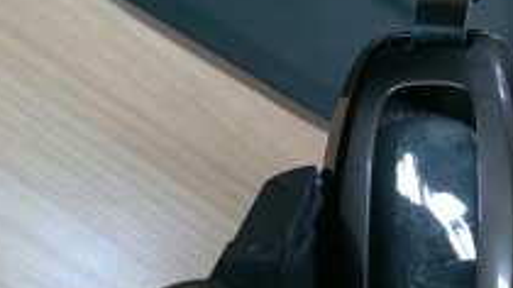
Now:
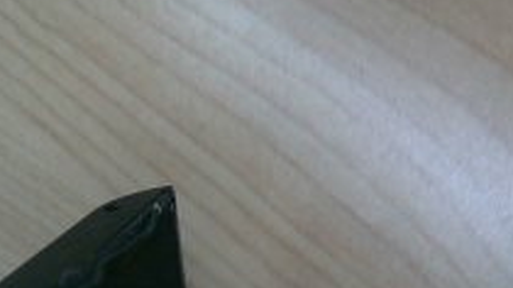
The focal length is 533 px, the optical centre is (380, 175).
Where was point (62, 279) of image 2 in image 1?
on the gripper
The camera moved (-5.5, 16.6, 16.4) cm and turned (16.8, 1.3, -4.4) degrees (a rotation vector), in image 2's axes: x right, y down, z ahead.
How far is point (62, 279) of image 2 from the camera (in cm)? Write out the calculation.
Same point in image 1: it moves with the camera, so can't triangulate
Estimated depth ≈ 6.2 cm
